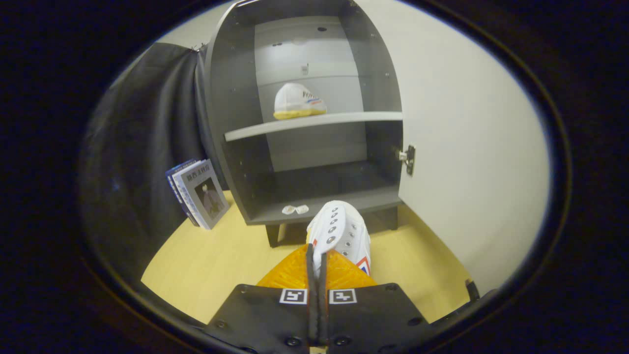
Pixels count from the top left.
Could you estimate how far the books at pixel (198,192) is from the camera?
Roughly 43.0 cm
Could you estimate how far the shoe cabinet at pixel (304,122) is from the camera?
Roughly 23.7 cm
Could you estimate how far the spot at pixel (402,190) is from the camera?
Roughly 31.3 cm
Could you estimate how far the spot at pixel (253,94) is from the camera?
Roughly 37.3 cm
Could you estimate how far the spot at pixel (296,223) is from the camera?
Roughly 46.4 cm
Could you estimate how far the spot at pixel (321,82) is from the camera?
Roughly 41.8 cm
